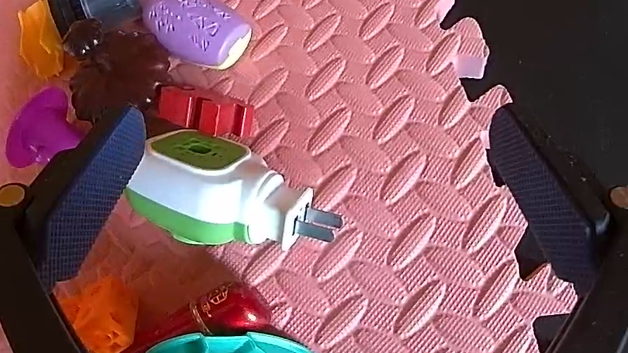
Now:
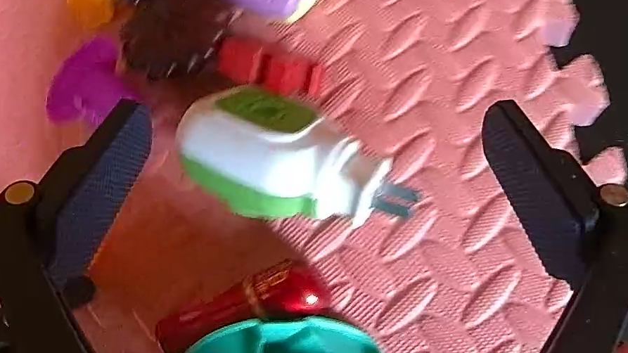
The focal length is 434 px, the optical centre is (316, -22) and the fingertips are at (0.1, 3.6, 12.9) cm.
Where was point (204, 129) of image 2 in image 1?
[145, 167]
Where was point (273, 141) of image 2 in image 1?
[205, 176]
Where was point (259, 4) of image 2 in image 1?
[194, 53]
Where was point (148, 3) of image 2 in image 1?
[93, 55]
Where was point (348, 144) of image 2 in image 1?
[271, 177]
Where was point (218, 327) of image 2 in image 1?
[165, 339]
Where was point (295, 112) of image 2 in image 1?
[225, 151]
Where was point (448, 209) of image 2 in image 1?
[373, 232]
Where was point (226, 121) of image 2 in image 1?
[165, 161]
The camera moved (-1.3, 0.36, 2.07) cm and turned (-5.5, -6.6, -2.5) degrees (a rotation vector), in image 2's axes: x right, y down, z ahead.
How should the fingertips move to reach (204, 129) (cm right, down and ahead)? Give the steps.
Same point in image 1: (145, 167)
Lens distortion: too large to triangulate
Depth ≈ 14.3 cm
Right of the camera ≈ -3.9 cm
Down from the camera ≈ 5.3 cm
Offset = (right, down, depth) - fingertips = (-3.9, 5.3, 14.3) - (0.1, 3.6, 12.9) = (-4.0, 1.7, 1.4) cm
If I closed now, would that point be between the fingertips? no
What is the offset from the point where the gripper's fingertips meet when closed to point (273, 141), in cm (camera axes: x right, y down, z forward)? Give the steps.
Same point in image 1: (205, 176)
Lens distortion: too large to triangulate
Depth ≈ 13.7 cm
Right of the camera ≈ -1.4 cm
Down from the camera ≈ 5.4 cm
Offset = (right, down, depth) - fingertips = (-1.4, 5.4, 13.7) - (0.1, 3.6, 12.9) = (-1.5, 1.8, 0.8) cm
If I closed now, would that point be between the fingertips? no
